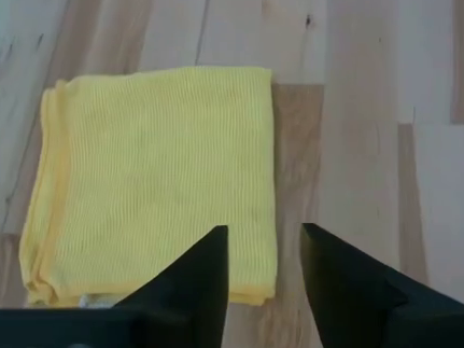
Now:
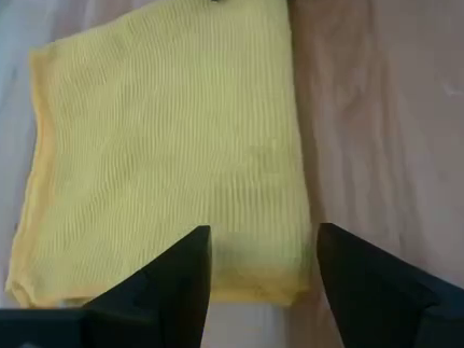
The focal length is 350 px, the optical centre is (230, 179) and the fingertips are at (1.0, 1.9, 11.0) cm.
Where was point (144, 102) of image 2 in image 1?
[157, 147]
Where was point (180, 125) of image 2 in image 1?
[188, 171]
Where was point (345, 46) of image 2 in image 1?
[298, 144]
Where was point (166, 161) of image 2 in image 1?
[175, 196]
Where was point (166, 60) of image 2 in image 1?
[177, 118]
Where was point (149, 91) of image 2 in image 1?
[161, 138]
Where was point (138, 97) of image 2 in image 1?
[152, 142]
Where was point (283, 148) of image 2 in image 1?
[264, 200]
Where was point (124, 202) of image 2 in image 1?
[138, 222]
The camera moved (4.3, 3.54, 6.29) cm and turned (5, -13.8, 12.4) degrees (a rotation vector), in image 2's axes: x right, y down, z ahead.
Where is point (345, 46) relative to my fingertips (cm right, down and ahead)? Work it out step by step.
Match in image 1: (298, 144)
Lens distortion: small
Corrected for the turn = (298, 144) rotated by (-5, 13.8, -12.4) degrees = (383, 149)
Parallax in y = 149 - 46 = 103 px
Pixels from centre = 149 - 179 = -30 px
Depth = (focal length * move down - pixels from centre * move ahead) / parallax = (350 * 3.54 - (-30) * 6.29) / 103 = (1239 - (-188.7)) / 103 = 1427.7 / 103 = 13.9 cm
Right of the camera = (x - centre x) * depth / focal length = (345 - 230) * 13.9 / 350 = 4.6 cm
Down from the camera = (y - centre y) * depth / focal length = (46 - 179) * 13.9 / 350 = -5.3 cm
Offset = (right, down, depth) - fingertips = (4.6, -5.3, 13.9) - (1.0, 1.9, 11.0) = (3.6, -7.2, 2.9) cm
Is that point where the fingertips would close? no
